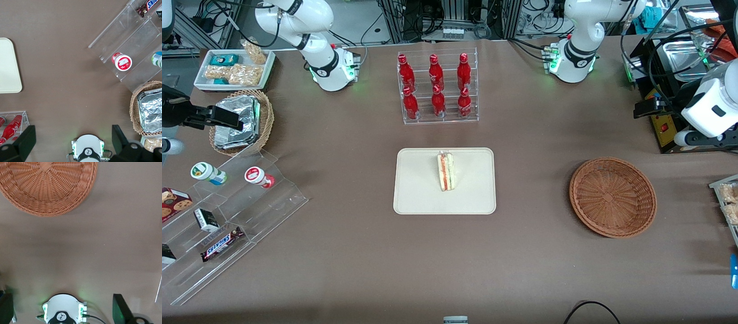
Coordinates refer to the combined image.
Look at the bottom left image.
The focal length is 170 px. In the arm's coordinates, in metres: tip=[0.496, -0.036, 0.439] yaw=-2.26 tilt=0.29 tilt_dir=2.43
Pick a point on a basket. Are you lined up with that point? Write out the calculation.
Basket: at (43, 172)
Spot straight below the gripper: (72, 203)
Error right in the picture ≈ -0.087 m
Error up in the picture ≈ 0.088 m
Picture right, in the arm's axes = (cos(yaw), sin(yaw)) = (cos(-2.26), sin(-2.26)) = (-0.636, -0.772)
Picture up, in the arm's axes = (-sin(yaw), cos(yaw)) = (0.772, -0.636)
Move = error right × picture right + error up × picture up = -0.087 × (-0.636, -0.772) + 0.088 × (0.772, -0.636) = (0.123, 0.011) m
Goal = tip + move = (0.496, -0.036) + (0.123, 0.011) = (0.619, -0.025) m
Distance to move = √(0.123² + 0.011²) = 0.123 m
Lined up (within 0.02 m)? 0.123 ≥ 0.02, so no
